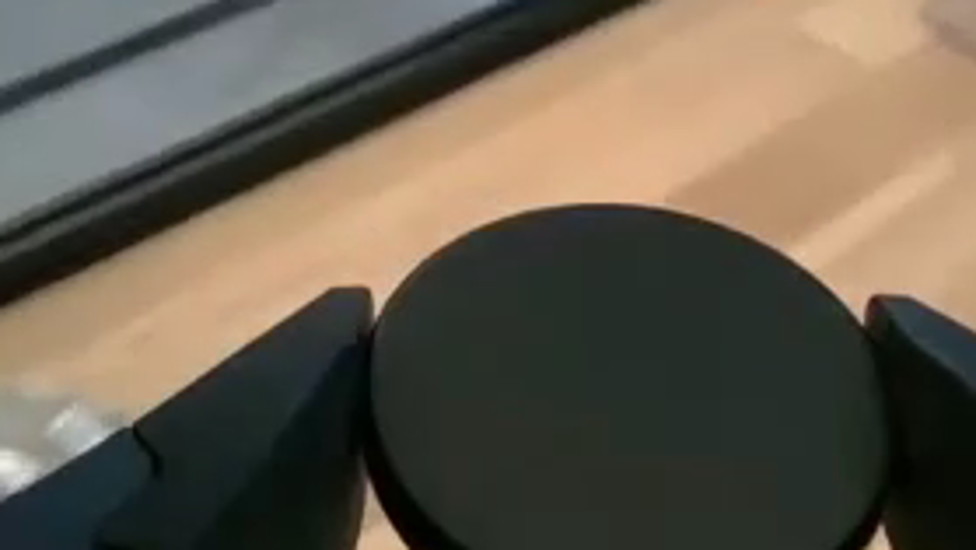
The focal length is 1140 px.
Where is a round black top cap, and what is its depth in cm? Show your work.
Pixel: (624, 453)
Opposite edges: (372, 430), (883, 430)
Size in pixels = 883 − 372 = 511 px
Actual size ≈ 4.2 cm
Depth = focal length × actual size ÷ size in pixels = 1140 × 4.2 ÷ 511 = 9.4 cm
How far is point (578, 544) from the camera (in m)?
0.09
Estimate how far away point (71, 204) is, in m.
0.40
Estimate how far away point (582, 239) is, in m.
0.11
